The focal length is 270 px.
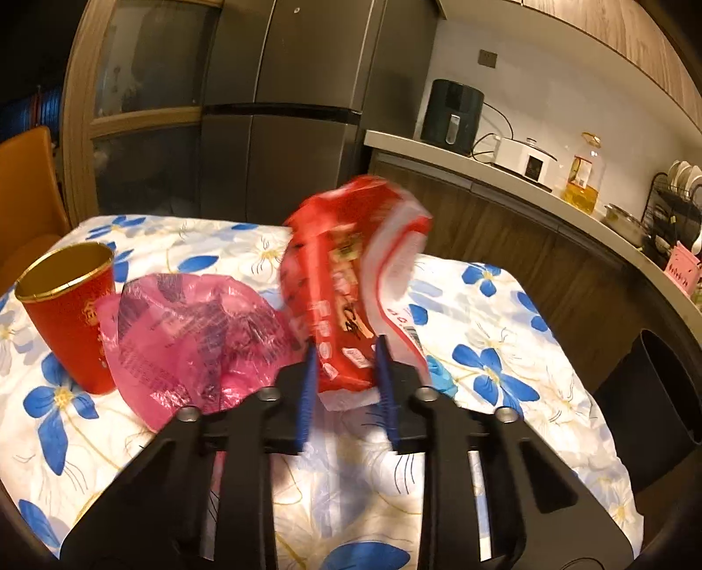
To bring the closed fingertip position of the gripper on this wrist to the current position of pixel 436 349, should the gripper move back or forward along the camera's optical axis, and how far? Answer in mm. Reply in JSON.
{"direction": "forward", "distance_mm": 87}

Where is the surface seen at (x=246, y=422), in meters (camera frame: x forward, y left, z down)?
(0.064, 0.029, 0.040)

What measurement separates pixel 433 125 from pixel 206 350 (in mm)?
1045

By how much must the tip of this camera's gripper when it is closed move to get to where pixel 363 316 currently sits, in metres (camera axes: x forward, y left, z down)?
(0.003, -0.008, -0.016)

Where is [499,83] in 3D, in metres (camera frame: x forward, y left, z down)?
(0.822, -0.686, -0.891)

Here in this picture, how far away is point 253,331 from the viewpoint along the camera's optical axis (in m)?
0.13

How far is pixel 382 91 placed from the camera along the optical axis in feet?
2.25

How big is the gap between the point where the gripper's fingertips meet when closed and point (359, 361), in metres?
0.01

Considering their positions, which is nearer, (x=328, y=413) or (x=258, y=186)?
(x=328, y=413)

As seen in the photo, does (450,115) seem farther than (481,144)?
No

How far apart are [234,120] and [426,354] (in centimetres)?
94.6

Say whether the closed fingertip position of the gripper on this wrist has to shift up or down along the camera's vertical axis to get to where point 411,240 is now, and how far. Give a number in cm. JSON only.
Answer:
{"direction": "up", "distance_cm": 5.6}

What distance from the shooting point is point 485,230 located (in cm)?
68.6

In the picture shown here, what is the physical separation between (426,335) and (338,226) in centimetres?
13.8

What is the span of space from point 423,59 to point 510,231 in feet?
2.80

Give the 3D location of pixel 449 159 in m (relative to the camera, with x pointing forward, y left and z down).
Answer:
(0.640, -0.277, -0.326)

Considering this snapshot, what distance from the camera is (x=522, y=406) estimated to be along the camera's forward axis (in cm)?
17.6

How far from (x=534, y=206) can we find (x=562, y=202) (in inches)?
3.43

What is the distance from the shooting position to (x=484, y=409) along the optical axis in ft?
0.54

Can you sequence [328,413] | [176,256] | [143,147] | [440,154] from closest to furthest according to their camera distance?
[328,413]
[176,256]
[440,154]
[143,147]

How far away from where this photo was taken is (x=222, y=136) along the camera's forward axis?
807 mm

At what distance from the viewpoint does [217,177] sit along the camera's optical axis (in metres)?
0.90

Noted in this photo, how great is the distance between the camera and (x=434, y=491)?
0.137ft

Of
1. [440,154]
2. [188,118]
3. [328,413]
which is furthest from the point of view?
[188,118]

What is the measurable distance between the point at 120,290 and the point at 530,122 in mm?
1416

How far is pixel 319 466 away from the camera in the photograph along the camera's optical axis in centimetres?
11.9

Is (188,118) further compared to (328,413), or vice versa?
(188,118)
